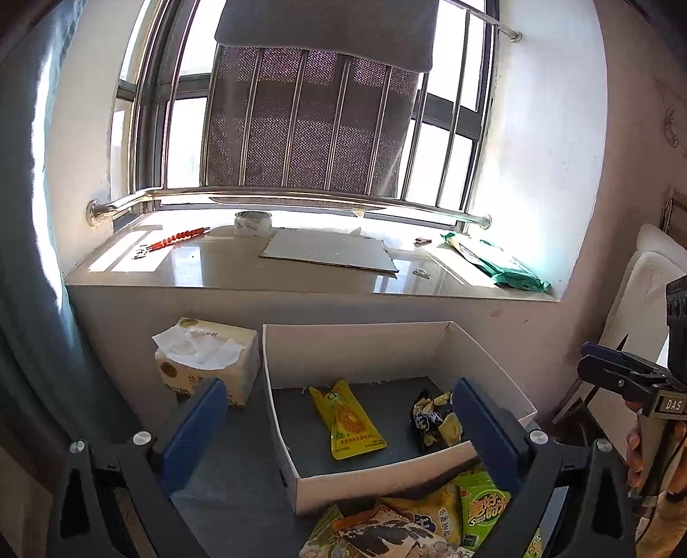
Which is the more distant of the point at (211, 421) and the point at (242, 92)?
The point at (242, 92)
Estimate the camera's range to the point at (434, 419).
Around 30.8cm
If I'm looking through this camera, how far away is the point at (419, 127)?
Around 74.4cm
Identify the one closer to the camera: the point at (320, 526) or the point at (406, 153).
The point at (320, 526)
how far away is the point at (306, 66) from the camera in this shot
Around 61.1cm
